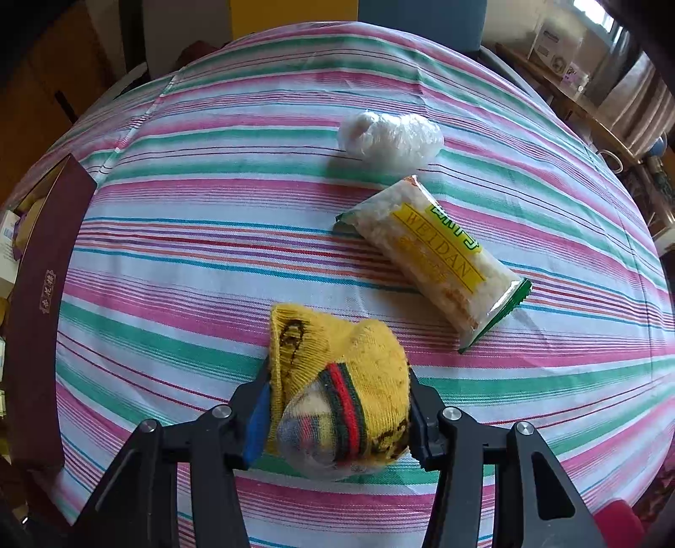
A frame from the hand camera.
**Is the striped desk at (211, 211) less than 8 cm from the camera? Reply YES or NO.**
NO

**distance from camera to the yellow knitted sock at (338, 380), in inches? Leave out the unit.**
3.2

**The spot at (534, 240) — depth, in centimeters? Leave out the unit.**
15.6

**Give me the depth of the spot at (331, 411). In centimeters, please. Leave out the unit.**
7.7

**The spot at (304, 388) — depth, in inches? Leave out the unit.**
3.3

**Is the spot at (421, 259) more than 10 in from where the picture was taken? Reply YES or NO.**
NO

